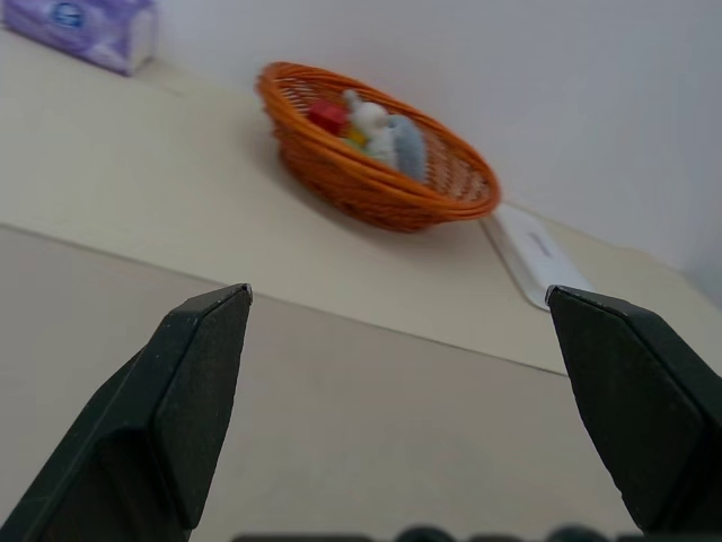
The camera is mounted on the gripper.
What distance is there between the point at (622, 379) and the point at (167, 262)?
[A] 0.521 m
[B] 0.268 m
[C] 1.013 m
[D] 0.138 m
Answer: B
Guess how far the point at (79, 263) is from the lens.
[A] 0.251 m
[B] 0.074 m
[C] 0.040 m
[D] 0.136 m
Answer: A
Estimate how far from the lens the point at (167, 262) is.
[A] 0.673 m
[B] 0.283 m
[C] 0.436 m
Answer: B
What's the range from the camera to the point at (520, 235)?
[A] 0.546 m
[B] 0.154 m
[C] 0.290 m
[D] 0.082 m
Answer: A
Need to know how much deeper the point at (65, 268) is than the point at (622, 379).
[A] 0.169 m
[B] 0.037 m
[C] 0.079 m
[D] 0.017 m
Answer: A
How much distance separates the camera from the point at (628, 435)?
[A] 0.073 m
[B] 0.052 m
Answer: A
